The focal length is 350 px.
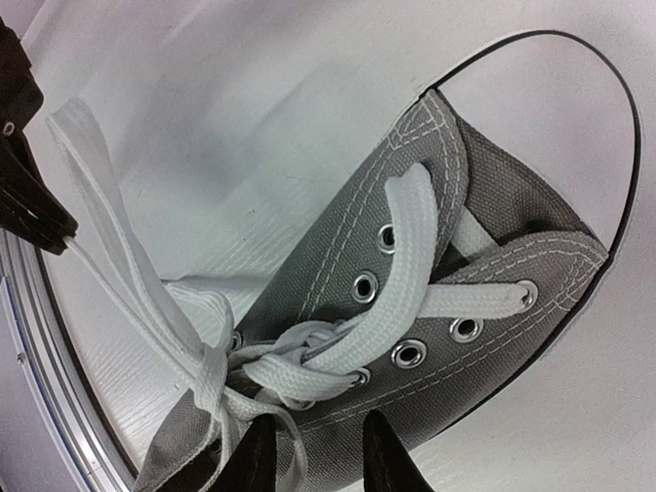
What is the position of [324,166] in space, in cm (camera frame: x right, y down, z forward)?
(0.2, -3.4, 14.7)

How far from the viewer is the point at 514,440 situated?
113 millimetres

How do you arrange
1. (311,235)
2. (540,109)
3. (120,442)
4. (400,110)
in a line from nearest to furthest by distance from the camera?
1. (540,109)
2. (311,235)
3. (400,110)
4. (120,442)

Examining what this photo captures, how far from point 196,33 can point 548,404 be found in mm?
264

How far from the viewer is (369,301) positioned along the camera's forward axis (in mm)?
96

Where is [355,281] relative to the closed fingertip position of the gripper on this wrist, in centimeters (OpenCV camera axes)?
(0.7, -4.1, 0.6)

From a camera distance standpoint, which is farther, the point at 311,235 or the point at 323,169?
the point at 323,169

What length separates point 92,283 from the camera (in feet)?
0.687

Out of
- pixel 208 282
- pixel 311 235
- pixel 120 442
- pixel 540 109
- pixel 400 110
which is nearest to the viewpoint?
pixel 540 109

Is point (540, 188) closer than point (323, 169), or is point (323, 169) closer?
point (540, 188)

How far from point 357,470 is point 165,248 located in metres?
0.145

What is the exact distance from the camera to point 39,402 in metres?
0.223

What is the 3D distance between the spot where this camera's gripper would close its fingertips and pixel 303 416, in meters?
0.008

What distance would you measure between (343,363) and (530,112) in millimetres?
82

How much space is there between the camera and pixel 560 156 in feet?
0.249

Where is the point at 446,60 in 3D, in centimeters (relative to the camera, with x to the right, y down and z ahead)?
(5.3, -7.8, 12.8)

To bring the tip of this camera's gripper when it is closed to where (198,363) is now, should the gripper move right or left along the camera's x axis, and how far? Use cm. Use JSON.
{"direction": "left", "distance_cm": 3.4}

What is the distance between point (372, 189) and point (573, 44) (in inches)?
3.07

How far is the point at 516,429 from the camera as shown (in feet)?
0.372

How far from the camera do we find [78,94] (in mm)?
232

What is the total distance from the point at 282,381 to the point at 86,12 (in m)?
0.388

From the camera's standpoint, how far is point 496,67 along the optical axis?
3.32 inches

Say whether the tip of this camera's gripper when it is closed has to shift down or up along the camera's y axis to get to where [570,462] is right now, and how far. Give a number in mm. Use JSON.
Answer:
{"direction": "down", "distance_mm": 39}

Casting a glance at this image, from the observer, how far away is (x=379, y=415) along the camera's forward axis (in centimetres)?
8.7

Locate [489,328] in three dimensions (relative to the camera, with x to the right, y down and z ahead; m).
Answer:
(0.044, 0.022, 0.084)

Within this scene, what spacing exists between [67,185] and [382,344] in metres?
0.272
